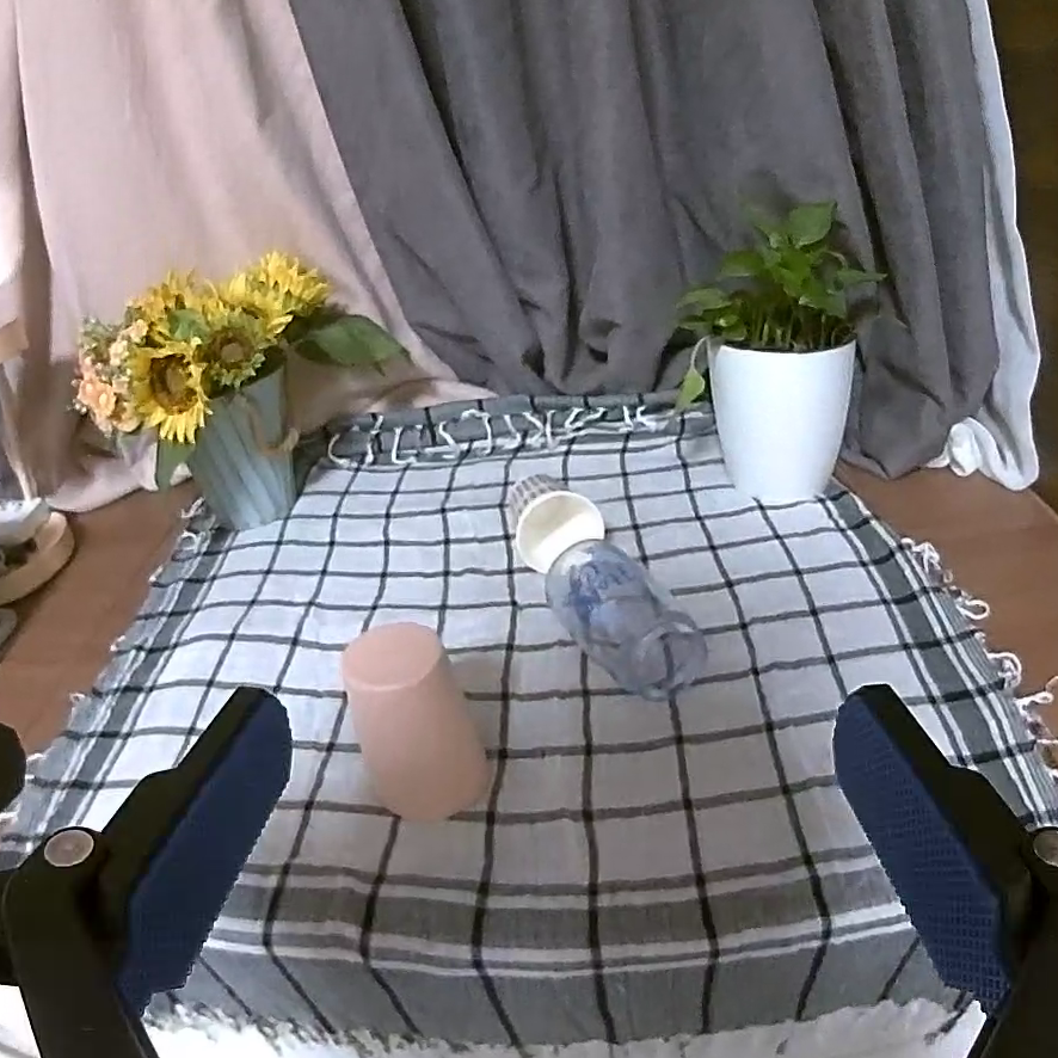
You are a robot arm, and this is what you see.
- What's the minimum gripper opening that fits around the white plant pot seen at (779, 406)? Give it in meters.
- roughly 0.121 meters
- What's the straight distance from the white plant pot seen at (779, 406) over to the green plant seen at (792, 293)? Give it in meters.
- Just about 0.102 meters.
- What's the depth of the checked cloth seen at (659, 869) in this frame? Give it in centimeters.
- Approximately 35.1 centimeters.
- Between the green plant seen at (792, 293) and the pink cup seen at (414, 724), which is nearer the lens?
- The pink cup is closer to the camera.
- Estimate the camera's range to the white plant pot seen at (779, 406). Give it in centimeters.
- Somewhere near 61.8 centimeters.
